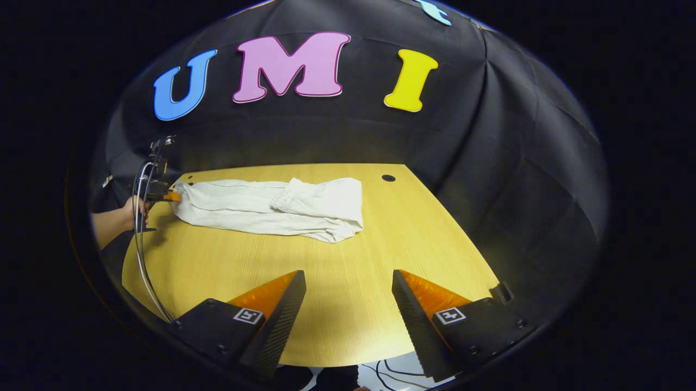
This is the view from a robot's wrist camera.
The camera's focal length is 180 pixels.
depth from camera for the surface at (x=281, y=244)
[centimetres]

37.1cm

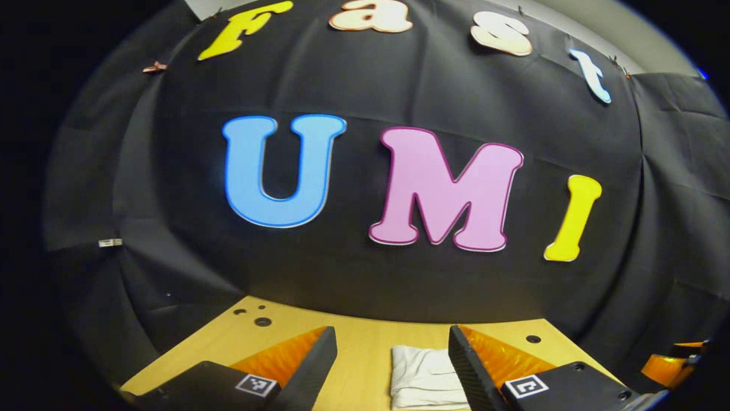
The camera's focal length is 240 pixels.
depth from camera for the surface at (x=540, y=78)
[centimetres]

41.7cm

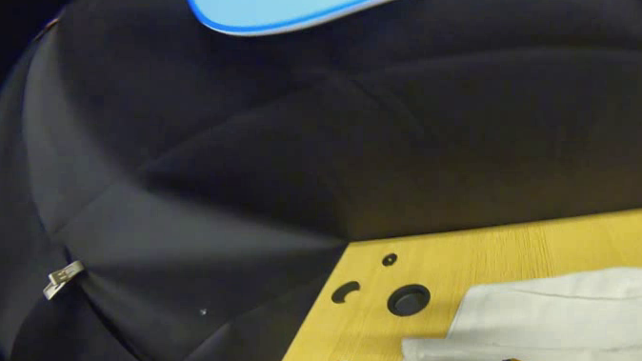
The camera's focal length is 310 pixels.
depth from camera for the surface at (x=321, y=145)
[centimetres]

34.5cm

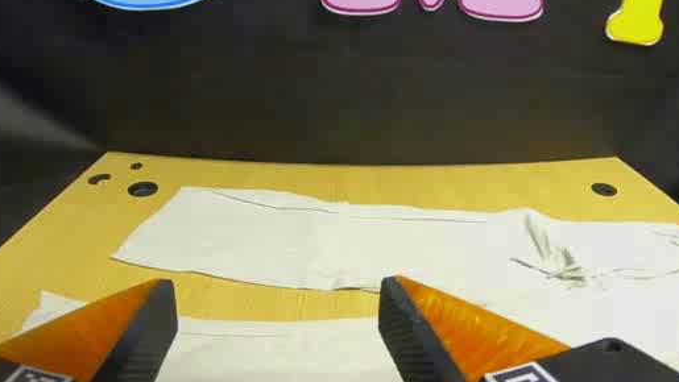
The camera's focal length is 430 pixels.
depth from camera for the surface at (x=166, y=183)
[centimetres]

69.8cm

